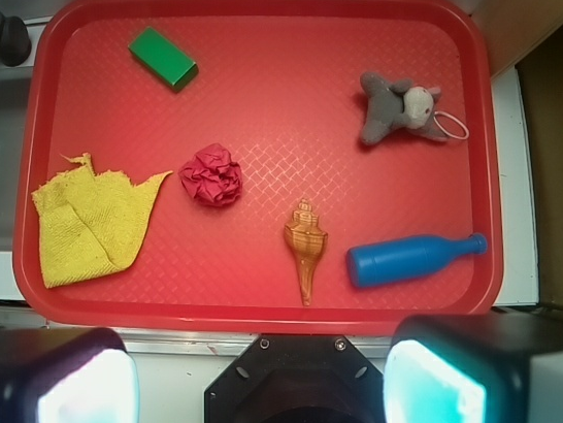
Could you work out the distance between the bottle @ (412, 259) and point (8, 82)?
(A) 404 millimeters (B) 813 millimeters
A
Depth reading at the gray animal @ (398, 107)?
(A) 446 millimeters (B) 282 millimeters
B
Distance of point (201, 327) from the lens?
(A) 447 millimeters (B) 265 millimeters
B
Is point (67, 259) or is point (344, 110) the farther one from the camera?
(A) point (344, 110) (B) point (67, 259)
A
